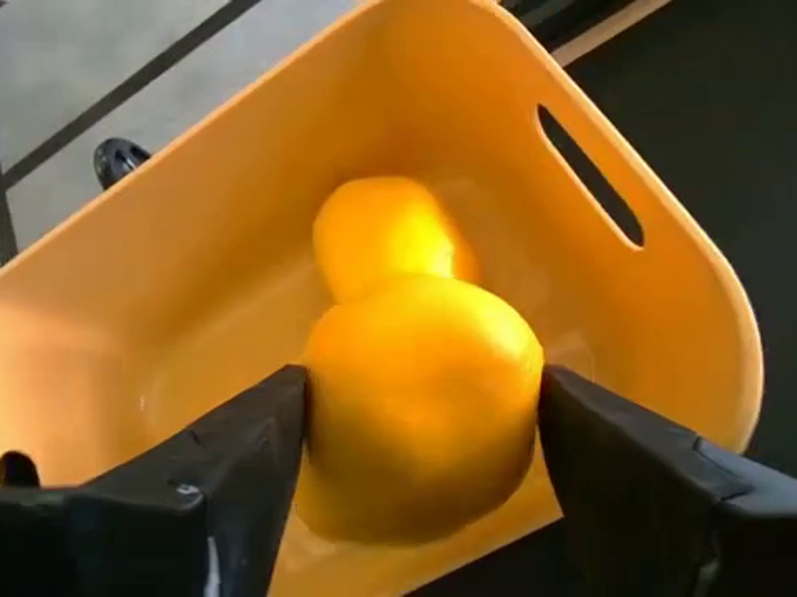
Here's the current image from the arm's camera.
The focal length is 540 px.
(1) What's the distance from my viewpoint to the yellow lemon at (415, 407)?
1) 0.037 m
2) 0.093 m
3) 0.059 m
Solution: 2
